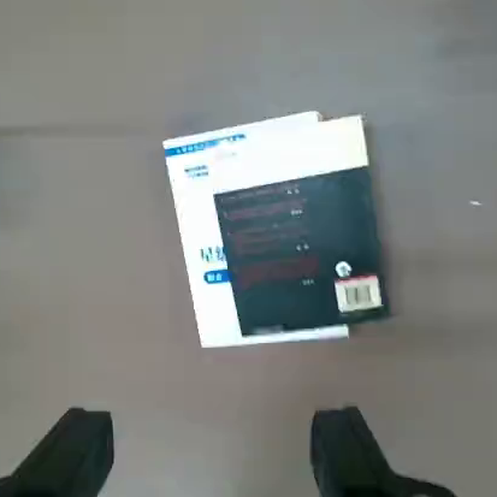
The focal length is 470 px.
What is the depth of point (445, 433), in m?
0.545
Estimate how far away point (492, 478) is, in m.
0.542
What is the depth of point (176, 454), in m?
0.636
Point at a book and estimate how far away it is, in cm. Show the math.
Pixel: (299, 230)
Edges: (285, 135), (313, 328)
Span in pixels = sqrt((313 - 285)**2 + (328 - 135)**2) = 195 px
Real span ~ 20.3 cm
Depth = focal length * real span / span in pixels = 470 * 20.3 / 195 = 48.9 cm
